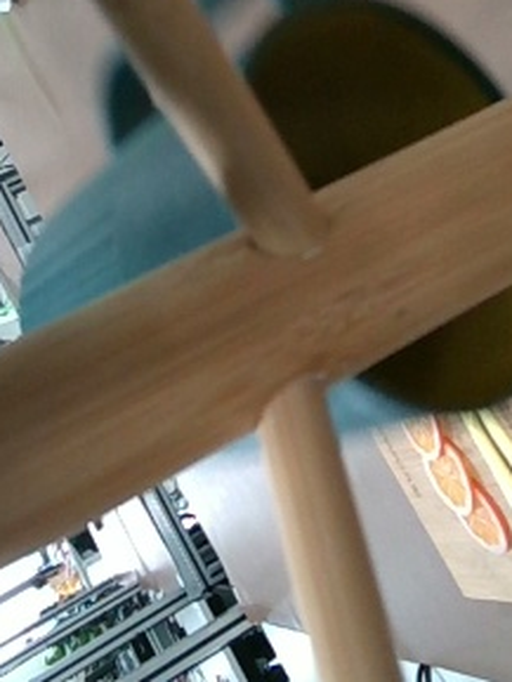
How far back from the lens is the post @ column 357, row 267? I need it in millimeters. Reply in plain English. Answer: About 116mm.
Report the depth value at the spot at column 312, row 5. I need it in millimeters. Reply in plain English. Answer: Roughly 157mm.
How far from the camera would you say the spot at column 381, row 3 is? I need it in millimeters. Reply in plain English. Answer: That's 158mm.
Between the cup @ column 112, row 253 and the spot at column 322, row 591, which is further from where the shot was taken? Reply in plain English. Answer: The more distant is the cup @ column 112, row 253.
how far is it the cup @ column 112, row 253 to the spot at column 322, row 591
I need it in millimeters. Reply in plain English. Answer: roughly 71mm
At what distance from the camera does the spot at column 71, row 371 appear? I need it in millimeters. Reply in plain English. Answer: 106mm, roughly.
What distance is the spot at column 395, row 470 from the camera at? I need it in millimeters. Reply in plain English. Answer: Looks like 754mm.
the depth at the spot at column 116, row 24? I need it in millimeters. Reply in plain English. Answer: I'd estimate 92mm.
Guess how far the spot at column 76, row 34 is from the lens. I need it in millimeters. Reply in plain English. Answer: Close to 1011mm.
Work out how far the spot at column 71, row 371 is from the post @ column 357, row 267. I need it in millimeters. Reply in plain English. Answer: Best guess: 38mm.
